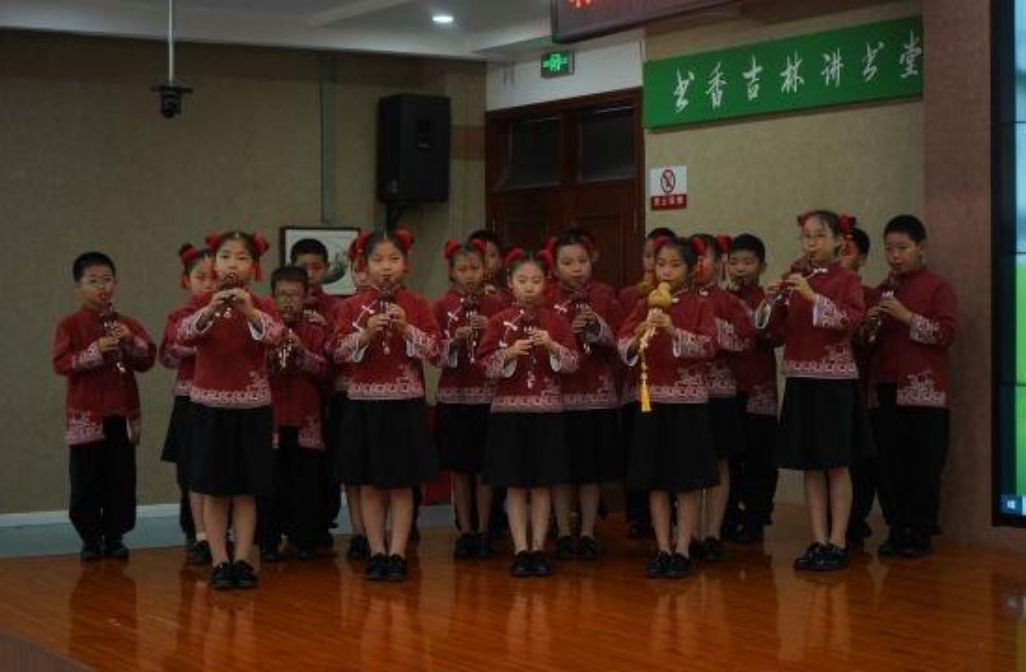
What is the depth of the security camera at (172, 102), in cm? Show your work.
Edges: (152, 90), (192, 90)
Actual span ≈ 21.6 cm
Apparent span = 192 − 152 = 40 px
Focal length ≈ 1550 px
Distance from the camera = focal length × actual span ÷ apparent span = 1550 × 21.6 ÷ 40 = 837.0 cm
